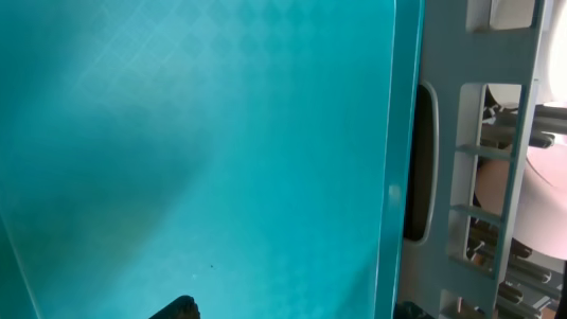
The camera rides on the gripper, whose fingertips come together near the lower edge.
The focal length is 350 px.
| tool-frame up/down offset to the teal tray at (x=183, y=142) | up 0.6 cm |
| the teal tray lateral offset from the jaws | left 6.9 cm |
